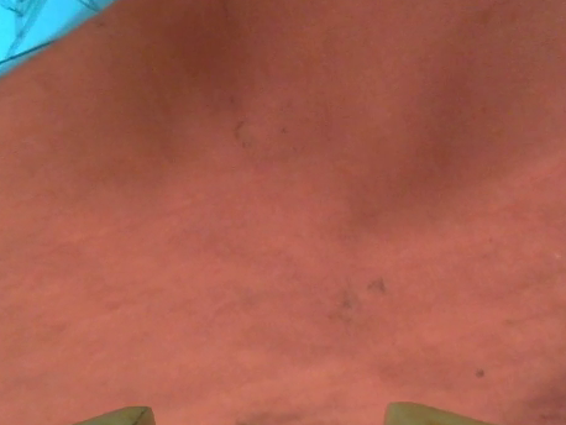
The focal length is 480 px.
Q: What's the z-distance of point x=553, y=245 from the camera?
A: 124 mm.
Q: Is point x=423, y=325 nearer to the camera than point x=475, y=95, or the other way round?
A: Point x=475, y=95.
Q: Along the viewing direction, how far away is point x=425, y=220?
A: 125 mm.
Q: What's the depth of point x=457, y=98 in this frame?
A: 115 mm.
